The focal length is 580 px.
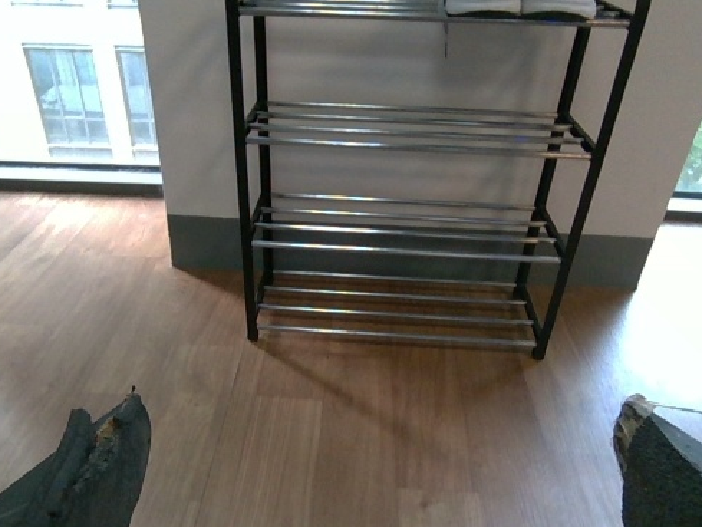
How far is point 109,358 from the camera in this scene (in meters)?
0.884

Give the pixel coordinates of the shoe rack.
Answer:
(401,158)

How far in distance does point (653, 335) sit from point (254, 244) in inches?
26.98

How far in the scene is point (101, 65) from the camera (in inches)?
57.42

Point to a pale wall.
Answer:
(198, 72)

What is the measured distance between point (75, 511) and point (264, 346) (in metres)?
0.868

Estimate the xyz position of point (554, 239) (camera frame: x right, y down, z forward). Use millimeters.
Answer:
(329, -39, 943)

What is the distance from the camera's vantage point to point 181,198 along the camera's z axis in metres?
1.071

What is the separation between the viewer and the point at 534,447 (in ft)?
2.486

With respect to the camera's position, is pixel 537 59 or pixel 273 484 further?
pixel 537 59

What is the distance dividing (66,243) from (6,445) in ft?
1.987

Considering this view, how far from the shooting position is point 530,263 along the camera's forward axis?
1084 millimetres

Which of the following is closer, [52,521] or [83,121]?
[52,521]

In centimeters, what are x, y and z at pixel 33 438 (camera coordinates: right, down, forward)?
(-42.7, 23.5, 73.6)

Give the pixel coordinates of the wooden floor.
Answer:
(340, 476)

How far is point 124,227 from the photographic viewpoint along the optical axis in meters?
1.309

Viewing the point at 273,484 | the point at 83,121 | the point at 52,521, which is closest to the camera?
the point at 52,521

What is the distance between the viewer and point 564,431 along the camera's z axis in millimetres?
784

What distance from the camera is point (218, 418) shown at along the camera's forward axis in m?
0.782

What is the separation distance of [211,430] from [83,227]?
0.757 meters
